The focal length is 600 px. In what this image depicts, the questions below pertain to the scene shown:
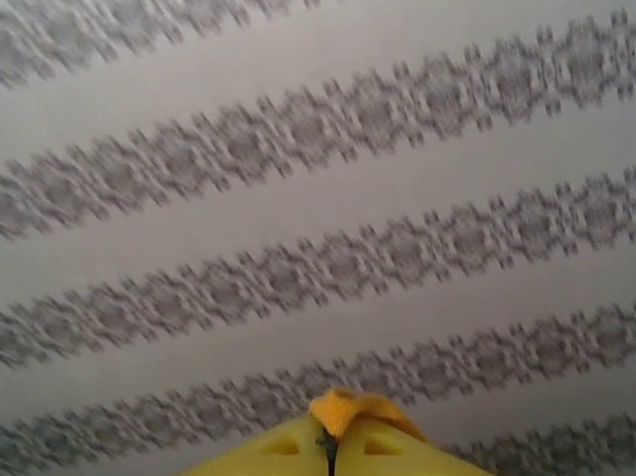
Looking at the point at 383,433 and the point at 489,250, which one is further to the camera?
the point at 489,250

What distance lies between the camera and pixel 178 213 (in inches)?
21.77

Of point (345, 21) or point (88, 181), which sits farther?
point (88, 181)

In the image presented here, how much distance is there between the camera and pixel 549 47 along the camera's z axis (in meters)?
0.48

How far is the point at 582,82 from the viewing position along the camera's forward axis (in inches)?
19.18

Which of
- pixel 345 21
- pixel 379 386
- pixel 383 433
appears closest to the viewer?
pixel 383 433

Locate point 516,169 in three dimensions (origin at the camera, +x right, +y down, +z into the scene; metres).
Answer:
(0.175, -0.061, 0.519)

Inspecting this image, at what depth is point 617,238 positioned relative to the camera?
0.54 metres

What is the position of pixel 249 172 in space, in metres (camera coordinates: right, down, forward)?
(-0.061, -0.059, 0.535)

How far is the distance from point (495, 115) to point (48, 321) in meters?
0.47

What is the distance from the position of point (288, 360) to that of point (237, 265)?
11.5cm

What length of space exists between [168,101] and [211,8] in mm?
88

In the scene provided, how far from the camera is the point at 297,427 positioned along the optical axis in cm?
8.7

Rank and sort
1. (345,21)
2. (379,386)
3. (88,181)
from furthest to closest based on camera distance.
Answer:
(379,386)
(88,181)
(345,21)

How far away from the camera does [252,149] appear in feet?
1.73

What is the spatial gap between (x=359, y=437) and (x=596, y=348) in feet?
1.88

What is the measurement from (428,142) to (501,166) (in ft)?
0.22

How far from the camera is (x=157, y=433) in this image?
0.65 meters

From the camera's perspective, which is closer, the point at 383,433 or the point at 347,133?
the point at 383,433

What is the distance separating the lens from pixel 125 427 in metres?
0.65

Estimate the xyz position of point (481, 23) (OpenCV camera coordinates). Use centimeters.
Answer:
(13.3, -17.5, 47.5)

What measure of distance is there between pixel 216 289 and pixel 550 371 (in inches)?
13.55

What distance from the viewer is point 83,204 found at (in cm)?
55.4
